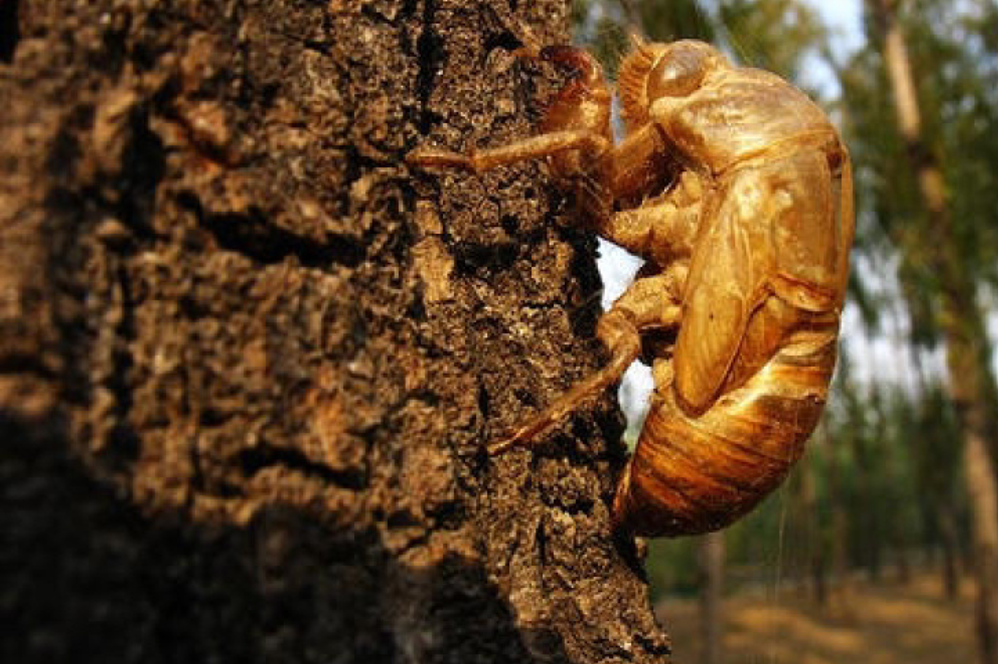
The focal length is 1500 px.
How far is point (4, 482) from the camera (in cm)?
6.4
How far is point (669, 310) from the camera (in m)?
0.100
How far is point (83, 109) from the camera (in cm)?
6.9
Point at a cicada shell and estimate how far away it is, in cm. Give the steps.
Position in the image: (709, 269)
Edge pixels: (676, 44), (730, 522)
Size in the image = sqrt((730 - 676)^2 + (522 - 44)^2) = 481 px
Real size ≈ 3.1 cm
Distance = focal length * real size / size in the image = 1500 * 3.1 / 481 = 9.7 cm
